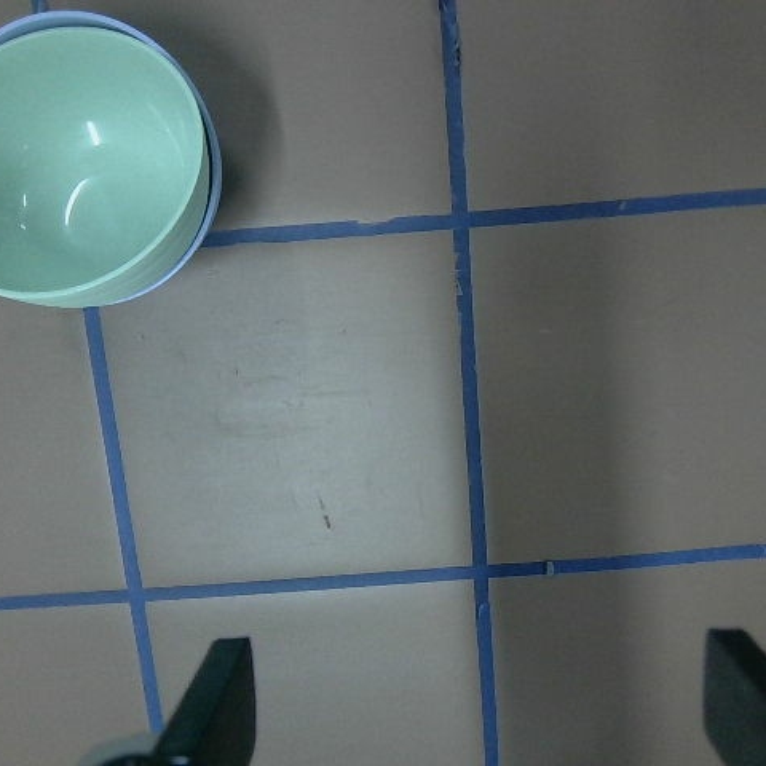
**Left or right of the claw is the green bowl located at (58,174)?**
Left

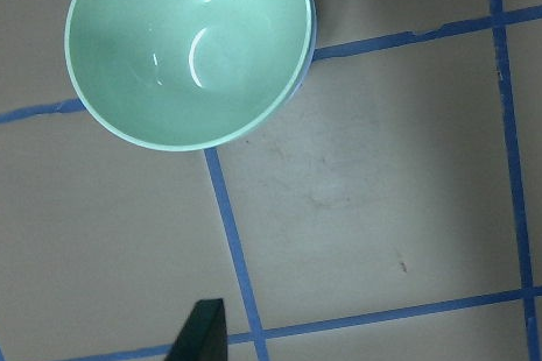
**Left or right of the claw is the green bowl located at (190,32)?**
Left

